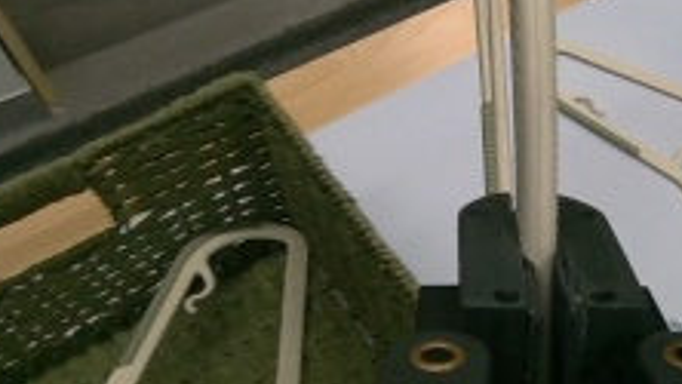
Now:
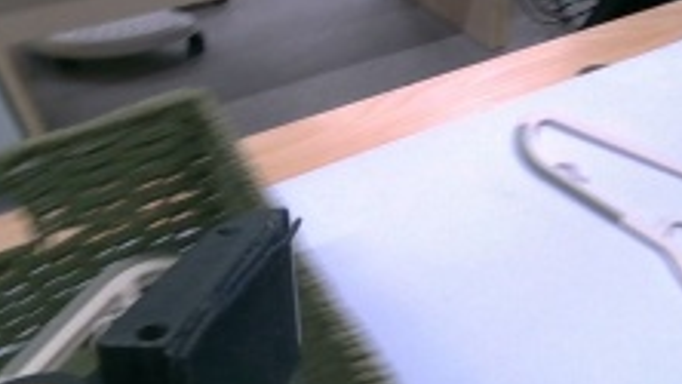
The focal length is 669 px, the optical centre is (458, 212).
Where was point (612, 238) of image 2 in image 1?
[634, 171]
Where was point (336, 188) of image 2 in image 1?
[367, 136]
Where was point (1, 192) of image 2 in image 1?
[83, 188]
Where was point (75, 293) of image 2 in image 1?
[152, 264]
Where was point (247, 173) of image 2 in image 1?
[314, 162]
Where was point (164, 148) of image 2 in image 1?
[221, 130]
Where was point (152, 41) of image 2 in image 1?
out of view
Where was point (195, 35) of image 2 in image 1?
out of view
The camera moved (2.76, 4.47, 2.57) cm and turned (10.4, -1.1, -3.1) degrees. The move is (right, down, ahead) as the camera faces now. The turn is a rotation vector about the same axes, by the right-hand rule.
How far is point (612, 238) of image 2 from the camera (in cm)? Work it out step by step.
In image 1: (634, 171)
Lens distortion: small
Corrected for the turn = (634, 171) rotated by (-10.4, 1.1, 3.1) degrees = (648, 303)
Parallax in y = 303 − 238 = 65 px
Pixels from centre = 303 − 212 = 91 px
Depth = (focal length × move down − pixels from centre × move ahead) / parallax = (669 × 4.47 − 91 × 2.57) / 65 = (2990.43 − 233.87) / 65 = 2756.56 / 65 = 42.4 cm
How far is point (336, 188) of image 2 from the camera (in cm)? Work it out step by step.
In image 1: (367, 136)
Lens distortion: small
Corrected for the turn = (367, 136) rotated by (-10.4, 1.1, 3.1) degrees = (381, 253)
Parallax in y = 253 − 188 = 65 px
Pixels from centre = 253 − 212 = 41 px
Depth = (focal length × move down − pixels from centre × move ahead) / parallax = (669 × 4.47 − 41 × 2.57) / 65 = (2990.43 − 105.37) / 65 = 2885.06 / 65 = 44.4 cm
